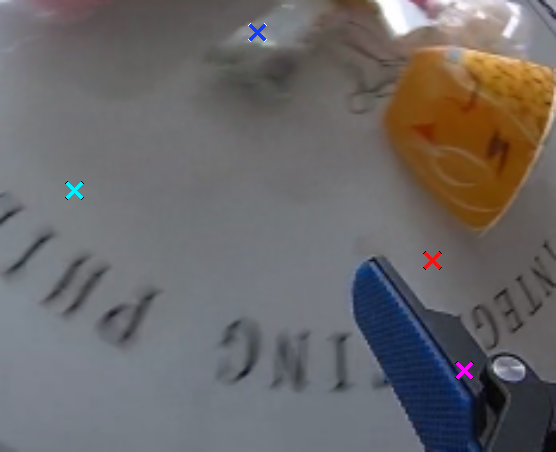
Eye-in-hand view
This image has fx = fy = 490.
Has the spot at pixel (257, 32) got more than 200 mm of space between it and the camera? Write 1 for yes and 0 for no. 1
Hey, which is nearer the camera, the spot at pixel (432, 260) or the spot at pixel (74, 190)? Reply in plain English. It's the spot at pixel (74, 190).
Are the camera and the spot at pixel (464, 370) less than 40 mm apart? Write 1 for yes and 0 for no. 0
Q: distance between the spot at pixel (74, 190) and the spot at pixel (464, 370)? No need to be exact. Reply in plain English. About 163 mm.
